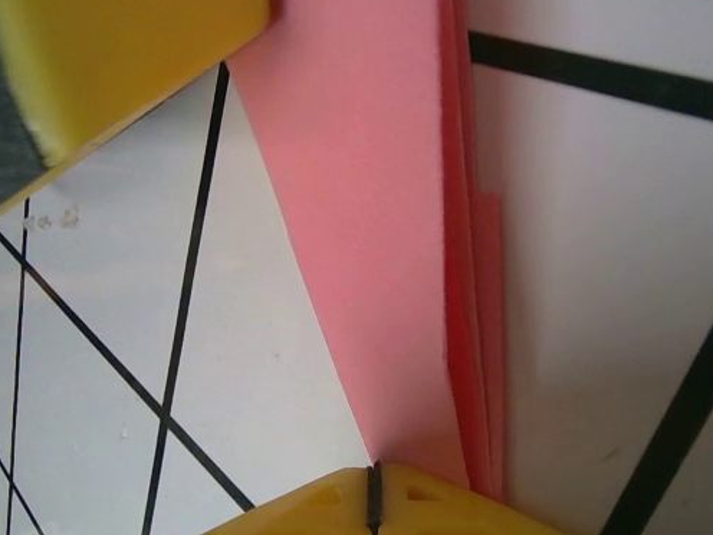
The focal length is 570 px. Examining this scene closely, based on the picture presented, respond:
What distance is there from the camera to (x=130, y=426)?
0.519 ft

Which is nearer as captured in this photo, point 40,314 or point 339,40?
point 339,40

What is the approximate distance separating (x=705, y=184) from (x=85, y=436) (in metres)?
0.183

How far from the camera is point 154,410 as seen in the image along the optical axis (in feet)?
0.486

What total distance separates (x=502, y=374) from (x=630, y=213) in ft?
0.092

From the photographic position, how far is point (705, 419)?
0.063 meters

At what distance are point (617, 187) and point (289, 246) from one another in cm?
6.0

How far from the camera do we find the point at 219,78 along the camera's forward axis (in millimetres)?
119

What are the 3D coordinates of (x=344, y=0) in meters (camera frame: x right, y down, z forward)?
(-0.002, -0.042, 0.090)

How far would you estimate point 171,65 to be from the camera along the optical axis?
0.076 meters

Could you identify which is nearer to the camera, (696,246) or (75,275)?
(696,246)

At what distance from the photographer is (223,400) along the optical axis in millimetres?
127

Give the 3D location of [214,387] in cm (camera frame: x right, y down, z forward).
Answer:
(-3.2, 2.7, 12.8)

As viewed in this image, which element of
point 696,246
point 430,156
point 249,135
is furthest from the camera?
point 249,135

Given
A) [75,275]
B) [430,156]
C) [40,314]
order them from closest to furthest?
[430,156] → [75,275] → [40,314]

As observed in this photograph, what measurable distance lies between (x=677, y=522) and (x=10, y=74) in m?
0.094

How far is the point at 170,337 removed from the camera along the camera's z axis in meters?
0.140

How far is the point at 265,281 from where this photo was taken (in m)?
0.114

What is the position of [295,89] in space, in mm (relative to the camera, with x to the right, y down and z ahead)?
(-11, -31, 101)

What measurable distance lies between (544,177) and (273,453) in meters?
0.077

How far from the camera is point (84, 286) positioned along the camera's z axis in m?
0.171

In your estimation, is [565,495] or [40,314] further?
[40,314]

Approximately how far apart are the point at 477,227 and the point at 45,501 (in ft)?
0.683
